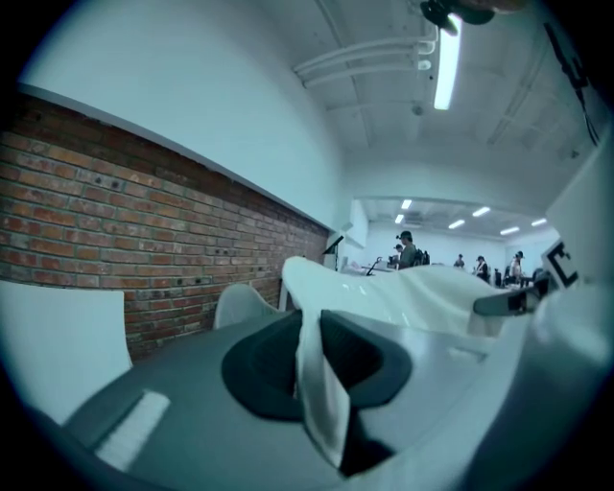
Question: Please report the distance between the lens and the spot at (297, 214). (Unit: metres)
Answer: 1.59 metres

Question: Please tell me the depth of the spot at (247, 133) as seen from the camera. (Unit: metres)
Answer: 0.73 metres

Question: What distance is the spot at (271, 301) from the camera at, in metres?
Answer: 1.32 metres

